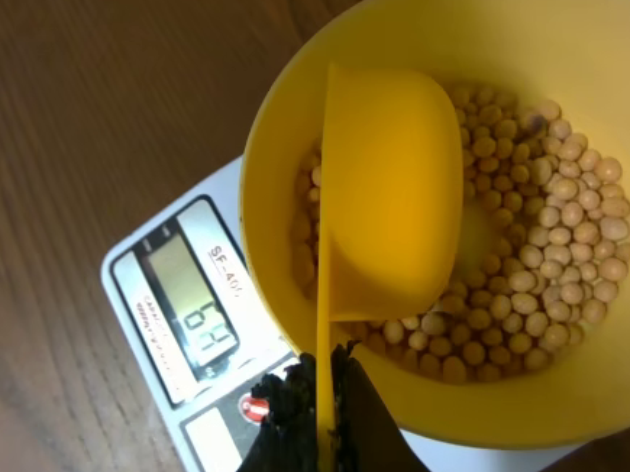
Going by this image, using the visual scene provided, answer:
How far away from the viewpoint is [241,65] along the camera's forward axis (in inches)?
8.99

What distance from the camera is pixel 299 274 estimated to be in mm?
134

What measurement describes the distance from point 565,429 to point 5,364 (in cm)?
22.9

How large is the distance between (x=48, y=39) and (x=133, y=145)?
8.9 centimetres

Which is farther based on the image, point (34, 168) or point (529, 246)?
point (34, 168)

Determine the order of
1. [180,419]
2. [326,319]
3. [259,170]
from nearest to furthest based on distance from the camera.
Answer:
[326,319], [259,170], [180,419]

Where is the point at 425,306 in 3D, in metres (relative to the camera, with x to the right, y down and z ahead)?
(0.025, 0.016, 0.107)

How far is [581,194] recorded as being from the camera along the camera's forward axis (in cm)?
14.0

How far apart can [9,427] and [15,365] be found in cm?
2.7

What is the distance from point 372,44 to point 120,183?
145mm

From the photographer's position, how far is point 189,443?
17.7cm

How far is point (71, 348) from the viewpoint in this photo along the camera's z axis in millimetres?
211

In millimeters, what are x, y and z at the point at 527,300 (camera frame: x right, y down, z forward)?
(61, 18, 134)

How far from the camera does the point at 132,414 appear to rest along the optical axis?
0.653 ft

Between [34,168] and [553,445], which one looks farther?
[34,168]

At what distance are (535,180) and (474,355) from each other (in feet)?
0.184

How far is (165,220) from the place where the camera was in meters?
0.194

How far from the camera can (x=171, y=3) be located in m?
0.245

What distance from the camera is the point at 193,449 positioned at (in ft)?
0.577

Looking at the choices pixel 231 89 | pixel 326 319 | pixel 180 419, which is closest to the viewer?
pixel 326 319

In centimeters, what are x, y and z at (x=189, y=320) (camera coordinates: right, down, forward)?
(-5.0, 3.3, 18.5)

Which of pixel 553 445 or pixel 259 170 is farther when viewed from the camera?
pixel 259 170

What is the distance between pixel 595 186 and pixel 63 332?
8.69 inches
